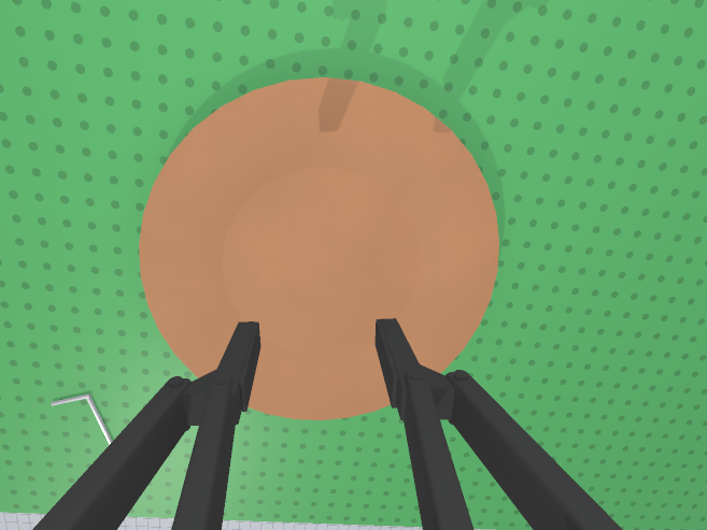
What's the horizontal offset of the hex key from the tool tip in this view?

left 0.161m

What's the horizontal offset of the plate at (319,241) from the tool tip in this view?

right 0.002m

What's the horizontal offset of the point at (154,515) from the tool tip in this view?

left 0.134m

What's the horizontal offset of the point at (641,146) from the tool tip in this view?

right 0.204m

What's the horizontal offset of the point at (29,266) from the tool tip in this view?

left 0.183m

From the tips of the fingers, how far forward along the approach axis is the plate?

0.091m

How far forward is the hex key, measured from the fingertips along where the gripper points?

0.081m

